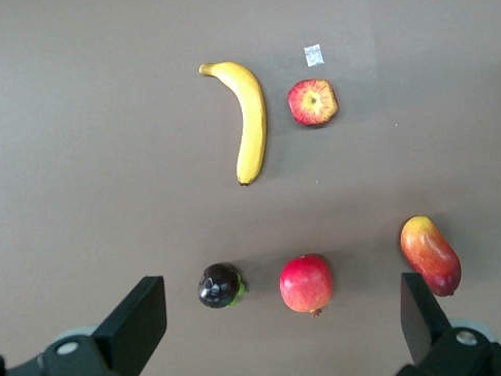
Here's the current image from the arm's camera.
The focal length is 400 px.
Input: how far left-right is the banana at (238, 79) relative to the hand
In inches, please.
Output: left 3.8 inches
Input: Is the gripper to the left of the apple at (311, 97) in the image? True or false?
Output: true
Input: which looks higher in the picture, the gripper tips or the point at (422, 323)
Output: the gripper tips
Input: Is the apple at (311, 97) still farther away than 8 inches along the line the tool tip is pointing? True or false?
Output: true
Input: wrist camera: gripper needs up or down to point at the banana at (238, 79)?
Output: up
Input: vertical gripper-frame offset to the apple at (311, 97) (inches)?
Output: up 3.0 inches
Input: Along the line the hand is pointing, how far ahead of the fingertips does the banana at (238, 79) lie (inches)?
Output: 16.6 inches
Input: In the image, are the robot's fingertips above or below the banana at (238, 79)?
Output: below
